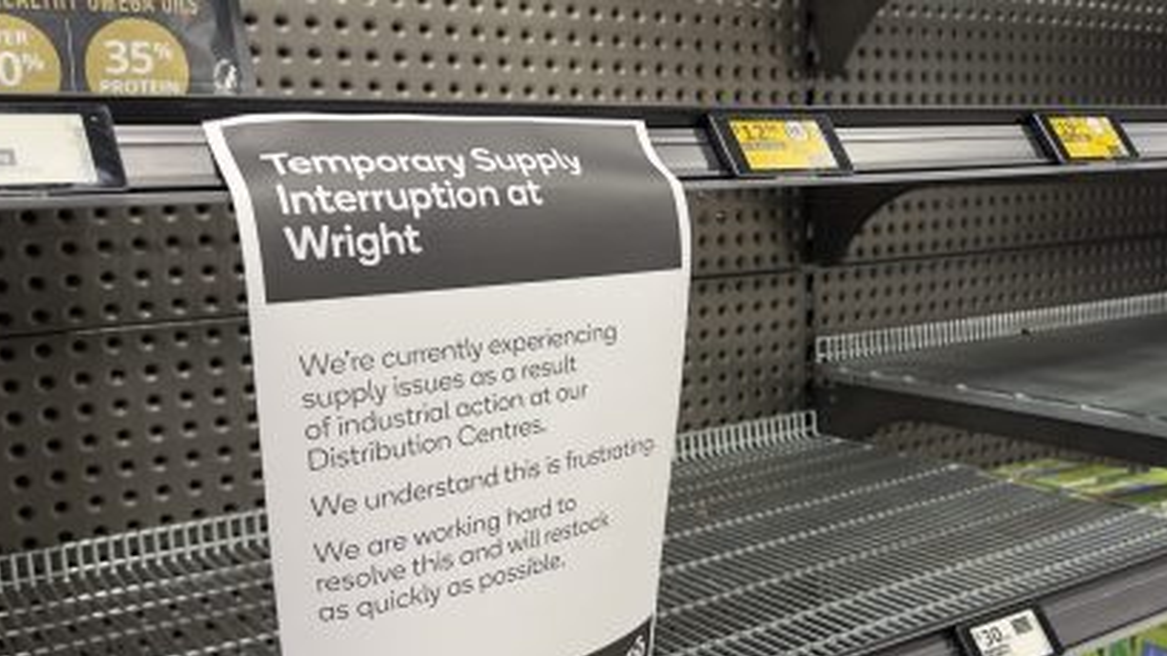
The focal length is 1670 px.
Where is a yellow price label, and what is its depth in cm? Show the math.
Position in the image: (783, 144)
Opposite edges: (731, 135), (843, 166)
Span in pixels = sqrt((843 - 731)**2 + (166 - 135)**2) = 116 px
True span ~ 6.2 cm
Distance from the camera = focal length * true span / span in pixels = 1670 * 6.2 / 116 = 89.3 cm
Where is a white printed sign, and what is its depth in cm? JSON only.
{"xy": [460, 417], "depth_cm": 69.0}
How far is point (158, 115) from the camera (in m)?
0.695
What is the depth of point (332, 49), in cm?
106.1
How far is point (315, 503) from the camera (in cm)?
65.9
